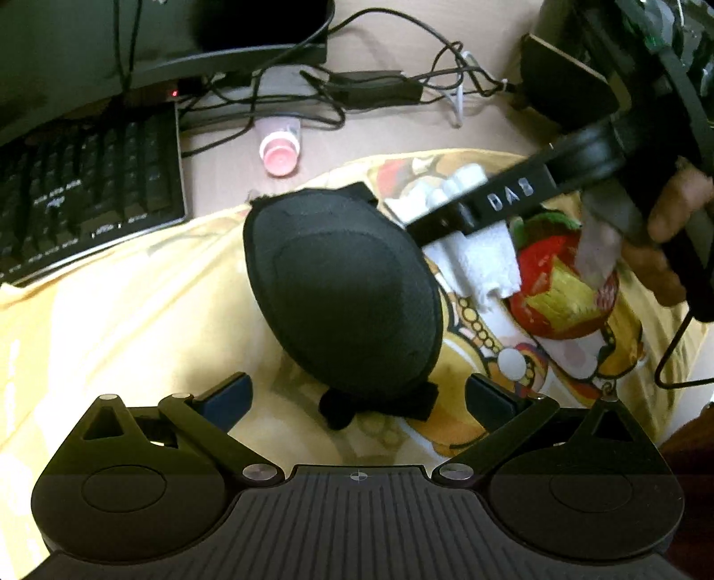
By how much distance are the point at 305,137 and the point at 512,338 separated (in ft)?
0.84

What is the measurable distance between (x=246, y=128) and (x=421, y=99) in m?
0.24

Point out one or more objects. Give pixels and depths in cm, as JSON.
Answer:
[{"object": "white paper towel", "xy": [481, 254], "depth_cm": 19.3}, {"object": "yellow printed cloth", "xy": [133, 321], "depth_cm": 16.2}, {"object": "pink-capped tube", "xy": [280, 151], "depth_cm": 23.5}, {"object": "black keyboard", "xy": [89, 191], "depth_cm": 17.7}, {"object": "black oval zip case", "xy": [344, 290], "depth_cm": 16.8}]

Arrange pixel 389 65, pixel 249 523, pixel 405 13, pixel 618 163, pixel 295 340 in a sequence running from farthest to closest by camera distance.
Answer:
pixel 389 65, pixel 405 13, pixel 295 340, pixel 618 163, pixel 249 523

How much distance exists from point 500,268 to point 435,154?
0.549 ft

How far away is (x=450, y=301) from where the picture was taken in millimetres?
209

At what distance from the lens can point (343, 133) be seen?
12.20 inches

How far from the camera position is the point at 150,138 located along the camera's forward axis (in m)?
0.20

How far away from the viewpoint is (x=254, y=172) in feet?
0.84

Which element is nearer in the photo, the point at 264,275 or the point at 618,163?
the point at 618,163

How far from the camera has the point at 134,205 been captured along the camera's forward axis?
0.18 m

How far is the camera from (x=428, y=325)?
17.1 centimetres

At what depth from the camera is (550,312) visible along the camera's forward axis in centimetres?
18.2

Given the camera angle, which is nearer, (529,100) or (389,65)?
(529,100)

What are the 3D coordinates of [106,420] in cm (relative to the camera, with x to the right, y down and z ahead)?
(-7.2, 3.6, 7.0)

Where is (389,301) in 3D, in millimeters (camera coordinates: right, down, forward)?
(15, 4, 172)

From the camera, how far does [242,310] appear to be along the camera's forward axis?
0.18 m

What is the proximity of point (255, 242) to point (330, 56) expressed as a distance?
33.4 cm
